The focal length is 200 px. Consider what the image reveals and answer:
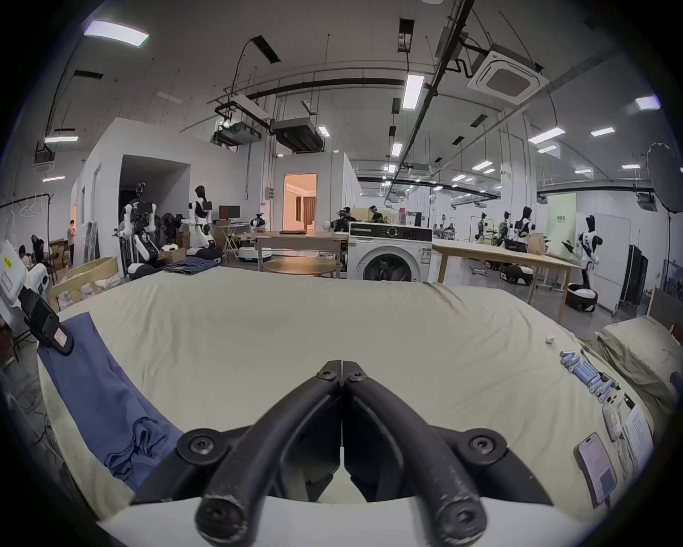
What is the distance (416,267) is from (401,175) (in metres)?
7.418

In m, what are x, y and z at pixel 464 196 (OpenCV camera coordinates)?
(4.909, -3.064, 6.754)

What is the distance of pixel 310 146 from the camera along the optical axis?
208.95 inches

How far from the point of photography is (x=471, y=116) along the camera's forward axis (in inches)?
189.38

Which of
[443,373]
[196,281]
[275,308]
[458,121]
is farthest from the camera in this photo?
[458,121]

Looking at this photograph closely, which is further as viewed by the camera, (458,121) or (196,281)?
(458,121)

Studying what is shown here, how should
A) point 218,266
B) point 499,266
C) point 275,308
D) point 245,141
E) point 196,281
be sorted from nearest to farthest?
point 275,308 < point 196,281 < point 218,266 < point 499,266 < point 245,141

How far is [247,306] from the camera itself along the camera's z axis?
0.606m

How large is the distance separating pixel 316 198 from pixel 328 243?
5.088 metres

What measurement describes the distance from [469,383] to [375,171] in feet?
28.934

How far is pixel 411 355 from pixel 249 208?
21.036 ft

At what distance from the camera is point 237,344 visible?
406 millimetres

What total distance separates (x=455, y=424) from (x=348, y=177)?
730.1cm

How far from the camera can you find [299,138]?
466.8 centimetres

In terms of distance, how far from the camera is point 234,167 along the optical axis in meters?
5.064

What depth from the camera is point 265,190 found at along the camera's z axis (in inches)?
224.04

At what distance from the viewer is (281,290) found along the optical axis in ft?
2.562

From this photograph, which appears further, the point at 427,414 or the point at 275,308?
the point at 275,308

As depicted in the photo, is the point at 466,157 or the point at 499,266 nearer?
the point at 499,266

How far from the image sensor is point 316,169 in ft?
19.205

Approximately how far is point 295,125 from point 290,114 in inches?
101.75

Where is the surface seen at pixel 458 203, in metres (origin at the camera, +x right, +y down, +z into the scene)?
(4.638, -2.753, 6.846)

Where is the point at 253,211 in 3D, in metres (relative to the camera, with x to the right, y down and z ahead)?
(-2.712, -1.918, 5.650)
